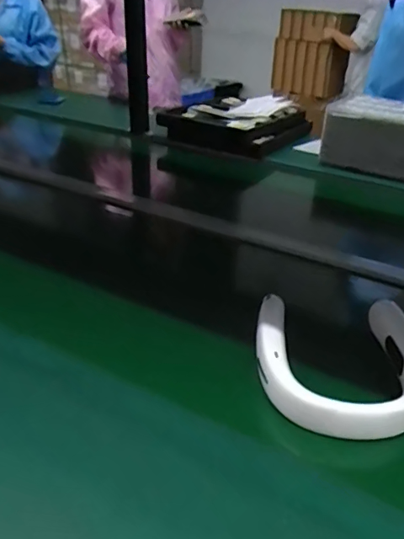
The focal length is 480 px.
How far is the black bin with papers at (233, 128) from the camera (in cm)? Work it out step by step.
Edges: (167, 133), (312, 123)
Actual size ~ 45.4 cm
Size in pixels = sqrt((312 - 167)**2 + (133 - 123)**2) = 145 px
Depth = focal length * actual size / size in pixels = 480 * 45.4 / 145 = 150.3 cm
